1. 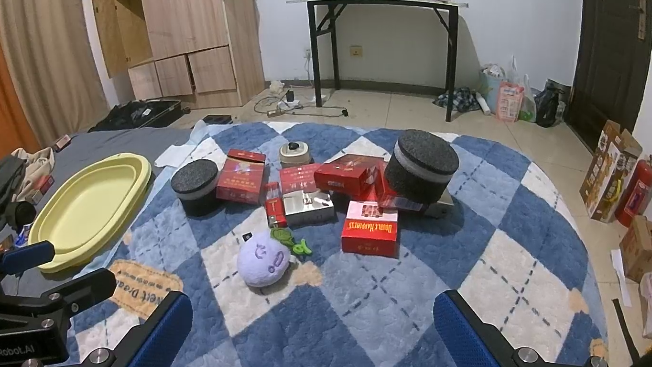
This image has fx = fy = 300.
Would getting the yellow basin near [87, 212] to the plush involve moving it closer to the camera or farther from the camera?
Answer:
closer
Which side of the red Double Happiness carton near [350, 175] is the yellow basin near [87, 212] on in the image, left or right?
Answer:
left
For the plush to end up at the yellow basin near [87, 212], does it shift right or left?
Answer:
left
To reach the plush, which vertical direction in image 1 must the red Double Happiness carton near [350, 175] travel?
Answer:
down
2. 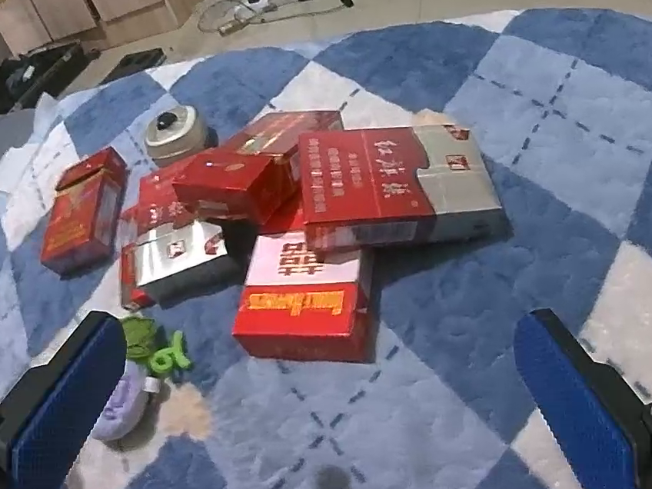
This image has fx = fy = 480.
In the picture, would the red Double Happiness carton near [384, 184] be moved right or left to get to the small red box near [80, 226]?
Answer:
left
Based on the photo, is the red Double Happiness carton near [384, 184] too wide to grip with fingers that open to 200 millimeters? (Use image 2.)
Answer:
no
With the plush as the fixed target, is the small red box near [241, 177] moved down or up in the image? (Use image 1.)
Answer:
down
